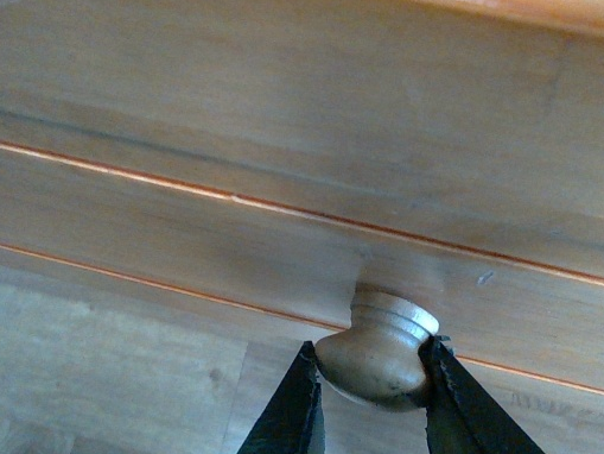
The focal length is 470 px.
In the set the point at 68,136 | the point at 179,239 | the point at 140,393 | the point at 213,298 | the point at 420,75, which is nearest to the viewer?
the point at 420,75

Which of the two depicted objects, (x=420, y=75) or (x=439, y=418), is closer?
(x=420, y=75)

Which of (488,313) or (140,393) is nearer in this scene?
(488,313)

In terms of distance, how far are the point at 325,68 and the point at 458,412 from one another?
56 millimetres

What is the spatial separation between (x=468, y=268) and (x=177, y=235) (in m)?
0.051

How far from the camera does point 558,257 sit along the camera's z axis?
0.203 feet

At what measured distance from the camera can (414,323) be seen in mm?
89

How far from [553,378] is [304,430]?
0.080 m

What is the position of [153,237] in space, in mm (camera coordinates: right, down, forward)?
(-28, 2, 91)

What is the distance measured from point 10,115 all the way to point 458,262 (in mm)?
67

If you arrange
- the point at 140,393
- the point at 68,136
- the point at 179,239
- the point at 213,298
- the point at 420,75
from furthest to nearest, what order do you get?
the point at 140,393, the point at 213,298, the point at 179,239, the point at 68,136, the point at 420,75

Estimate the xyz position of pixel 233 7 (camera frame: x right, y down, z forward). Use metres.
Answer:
(-0.006, -0.020, 0.044)

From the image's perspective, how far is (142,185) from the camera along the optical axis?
0.072m

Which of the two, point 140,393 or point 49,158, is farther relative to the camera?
point 140,393

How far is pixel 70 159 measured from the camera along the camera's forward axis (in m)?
0.072

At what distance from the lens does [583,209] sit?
0.054m

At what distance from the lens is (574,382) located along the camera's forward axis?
114mm

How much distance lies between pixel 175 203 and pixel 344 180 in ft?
0.095

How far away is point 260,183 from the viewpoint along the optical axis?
64mm

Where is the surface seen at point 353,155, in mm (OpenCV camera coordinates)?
(6, -8, 56)

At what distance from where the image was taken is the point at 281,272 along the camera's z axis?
0.303ft

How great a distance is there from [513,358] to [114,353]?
38.4cm

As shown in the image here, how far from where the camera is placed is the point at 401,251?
2.77 inches
